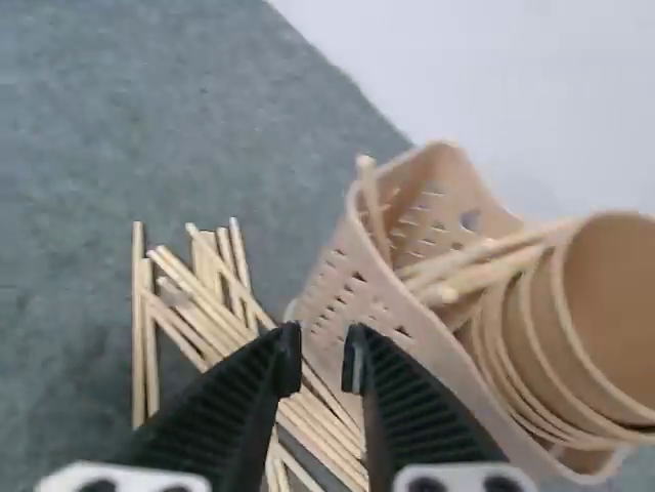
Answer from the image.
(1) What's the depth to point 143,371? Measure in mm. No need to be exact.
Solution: 291 mm
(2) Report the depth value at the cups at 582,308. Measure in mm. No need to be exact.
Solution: 204 mm
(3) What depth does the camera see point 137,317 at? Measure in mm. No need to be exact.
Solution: 302 mm
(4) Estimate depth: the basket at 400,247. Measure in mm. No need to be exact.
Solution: 284 mm
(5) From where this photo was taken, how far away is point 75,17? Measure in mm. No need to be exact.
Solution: 397 mm
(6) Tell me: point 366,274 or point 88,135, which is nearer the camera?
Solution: point 366,274
